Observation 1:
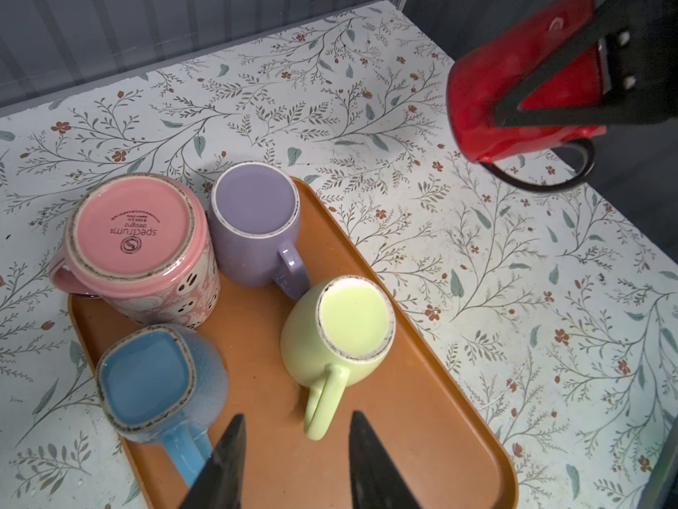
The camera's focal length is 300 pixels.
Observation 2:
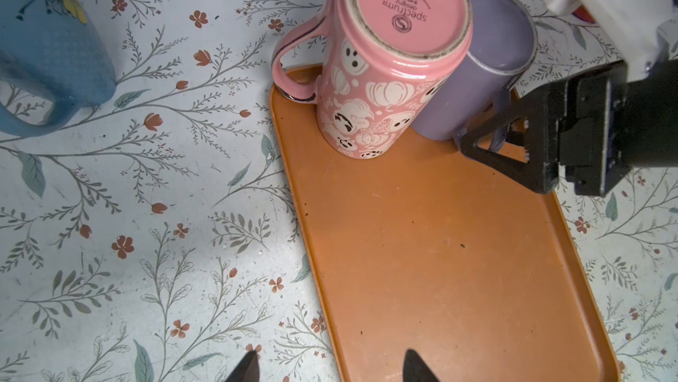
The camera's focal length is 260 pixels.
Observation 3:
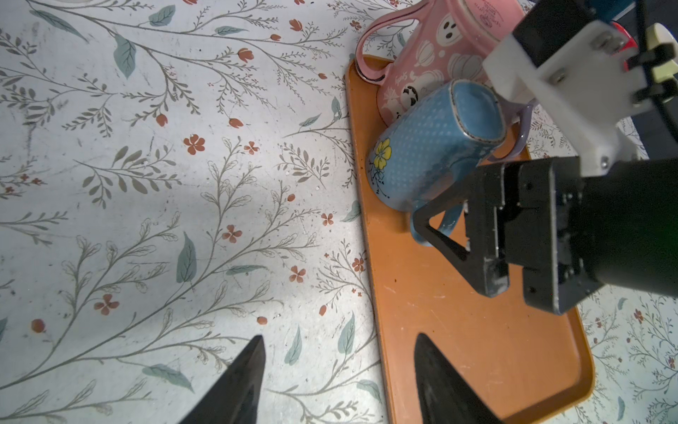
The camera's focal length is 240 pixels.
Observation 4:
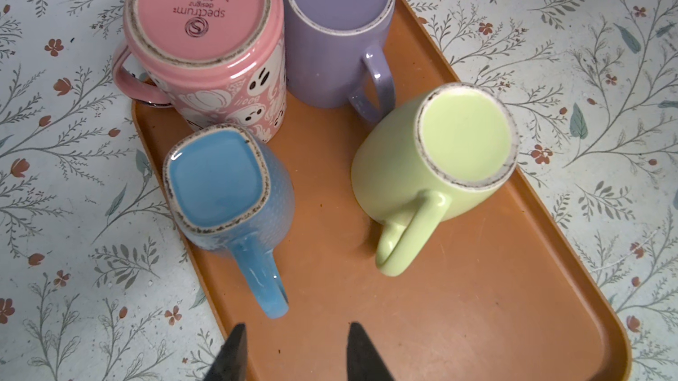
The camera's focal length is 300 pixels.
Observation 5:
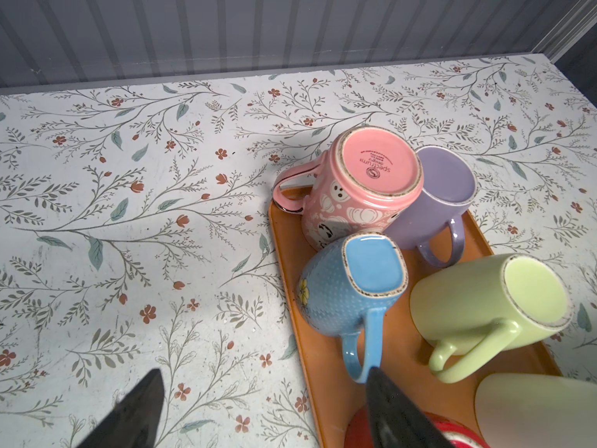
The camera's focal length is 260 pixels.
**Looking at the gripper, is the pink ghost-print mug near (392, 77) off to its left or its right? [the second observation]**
Confirmed: right.

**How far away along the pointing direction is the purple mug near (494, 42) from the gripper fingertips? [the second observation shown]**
It's 16.7 centimeters.

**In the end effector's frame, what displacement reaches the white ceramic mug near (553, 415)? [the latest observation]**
Roughly 21.7 centimeters to the right, 11.3 centimeters down and 5.3 centimeters forward.

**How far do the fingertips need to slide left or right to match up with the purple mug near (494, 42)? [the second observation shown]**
12.8 centimeters to the right.

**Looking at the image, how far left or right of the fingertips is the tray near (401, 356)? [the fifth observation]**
14.7 centimeters to the right, approximately.

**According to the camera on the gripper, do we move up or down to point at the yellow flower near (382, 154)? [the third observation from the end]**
Camera frame says up.

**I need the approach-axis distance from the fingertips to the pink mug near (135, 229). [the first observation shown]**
It's 11.9 centimeters.

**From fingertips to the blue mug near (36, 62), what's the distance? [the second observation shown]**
About 24.9 centimeters.

